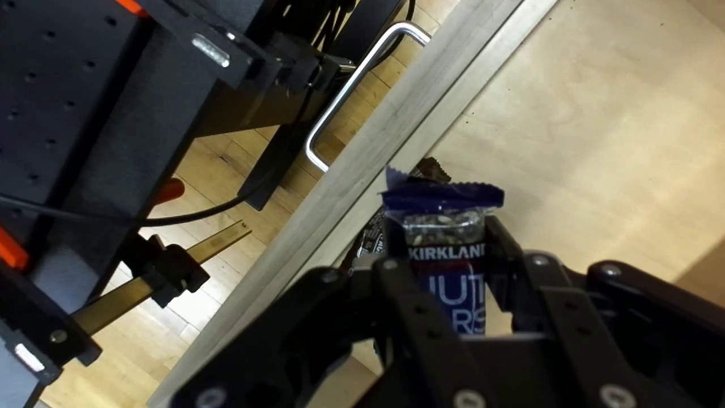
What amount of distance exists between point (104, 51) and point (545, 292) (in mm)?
234

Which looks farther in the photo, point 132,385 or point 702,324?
point 132,385

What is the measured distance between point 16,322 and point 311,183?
83.2 centimetres

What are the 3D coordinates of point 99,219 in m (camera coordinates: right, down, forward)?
(-0.154, 0.011, 0.239)

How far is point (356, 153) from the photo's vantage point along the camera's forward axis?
0.645 feet

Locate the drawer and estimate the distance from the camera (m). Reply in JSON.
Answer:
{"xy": [595, 141], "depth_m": 0.282}

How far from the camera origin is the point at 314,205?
0.674 ft

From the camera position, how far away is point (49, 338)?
0.754 feet

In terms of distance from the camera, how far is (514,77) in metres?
0.28

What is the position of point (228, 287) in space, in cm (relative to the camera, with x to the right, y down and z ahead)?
(-38.4, 24.4, 115.2)

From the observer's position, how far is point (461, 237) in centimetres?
15.1

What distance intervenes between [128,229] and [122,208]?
0.01m

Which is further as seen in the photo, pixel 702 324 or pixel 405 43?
pixel 405 43

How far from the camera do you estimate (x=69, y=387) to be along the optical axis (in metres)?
1.31

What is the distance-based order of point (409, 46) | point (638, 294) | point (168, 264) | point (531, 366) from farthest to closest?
1. point (409, 46)
2. point (168, 264)
3. point (638, 294)
4. point (531, 366)

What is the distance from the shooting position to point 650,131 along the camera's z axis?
27.6 cm

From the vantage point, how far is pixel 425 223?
0.15 meters

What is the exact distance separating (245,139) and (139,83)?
0.85m
